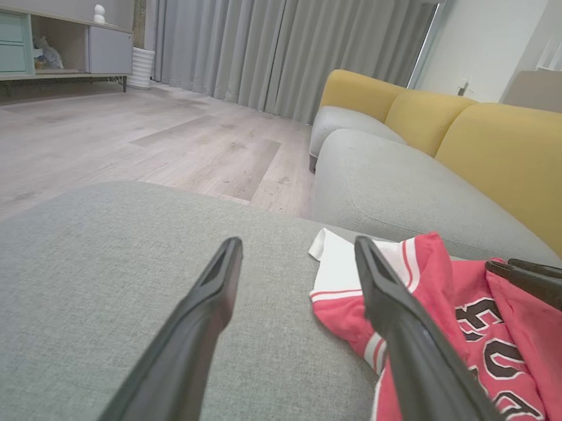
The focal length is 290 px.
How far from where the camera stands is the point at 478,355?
213mm

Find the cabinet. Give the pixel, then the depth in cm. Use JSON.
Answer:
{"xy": [108, 49], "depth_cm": 219.8}

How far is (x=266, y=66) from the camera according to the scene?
3327 mm

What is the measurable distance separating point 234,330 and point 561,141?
107.1 cm

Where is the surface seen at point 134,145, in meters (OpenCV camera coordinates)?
(-0.758, -0.338, 1.533)

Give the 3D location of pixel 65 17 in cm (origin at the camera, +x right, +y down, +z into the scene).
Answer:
(-133.2, -119.4, 181.1)

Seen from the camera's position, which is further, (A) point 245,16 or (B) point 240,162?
(A) point 245,16

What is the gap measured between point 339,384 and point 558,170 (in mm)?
972

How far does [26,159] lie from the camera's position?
1.141 meters

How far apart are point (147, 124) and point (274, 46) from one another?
6.600 ft

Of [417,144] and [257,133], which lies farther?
[257,133]

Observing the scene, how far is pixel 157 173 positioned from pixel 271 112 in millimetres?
2484

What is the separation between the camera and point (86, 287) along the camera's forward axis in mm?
218

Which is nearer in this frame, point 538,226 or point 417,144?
point 538,226

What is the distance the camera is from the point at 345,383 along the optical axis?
18.3cm

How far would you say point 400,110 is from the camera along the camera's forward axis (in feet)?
7.334

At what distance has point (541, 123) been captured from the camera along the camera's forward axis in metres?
0.898

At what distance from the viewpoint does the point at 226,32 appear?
3236 millimetres
